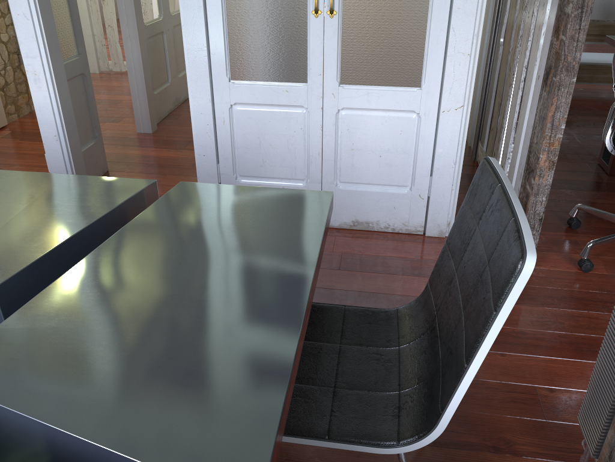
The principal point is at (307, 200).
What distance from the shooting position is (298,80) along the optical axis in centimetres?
239

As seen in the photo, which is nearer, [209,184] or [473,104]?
[209,184]

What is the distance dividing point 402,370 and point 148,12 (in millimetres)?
4906

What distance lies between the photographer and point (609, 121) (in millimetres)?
2466

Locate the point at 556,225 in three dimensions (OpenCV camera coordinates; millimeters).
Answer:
(1279, 123, 2733)

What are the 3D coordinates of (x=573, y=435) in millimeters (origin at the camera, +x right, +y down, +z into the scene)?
(803, 707, 1606)

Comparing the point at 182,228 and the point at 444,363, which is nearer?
the point at 444,363

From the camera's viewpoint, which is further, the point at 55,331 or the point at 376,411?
the point at 376,411

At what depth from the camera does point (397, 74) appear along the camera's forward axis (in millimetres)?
2319

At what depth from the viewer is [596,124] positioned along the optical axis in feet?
13.5

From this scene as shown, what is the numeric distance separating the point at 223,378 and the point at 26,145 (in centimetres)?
340

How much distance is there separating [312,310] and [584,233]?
6.13ft

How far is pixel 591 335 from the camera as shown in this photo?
6.55 ft

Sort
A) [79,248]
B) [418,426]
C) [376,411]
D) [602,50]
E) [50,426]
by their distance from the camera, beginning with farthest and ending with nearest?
[602,50], [79,248], [376,411], [418,426], [50,426]

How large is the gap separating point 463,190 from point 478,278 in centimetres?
217

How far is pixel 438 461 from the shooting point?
1530 mm

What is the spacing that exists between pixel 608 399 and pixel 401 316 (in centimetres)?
48

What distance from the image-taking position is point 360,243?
2577mm

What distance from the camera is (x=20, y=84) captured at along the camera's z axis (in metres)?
4.22

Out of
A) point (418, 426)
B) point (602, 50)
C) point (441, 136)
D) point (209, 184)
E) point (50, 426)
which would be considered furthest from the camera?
point (602, 50)

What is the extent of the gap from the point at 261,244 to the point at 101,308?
401 mm

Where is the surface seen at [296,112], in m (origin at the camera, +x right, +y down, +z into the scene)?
(-0.05, -0.41, 2.46)

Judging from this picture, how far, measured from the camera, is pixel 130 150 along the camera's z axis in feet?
11.9
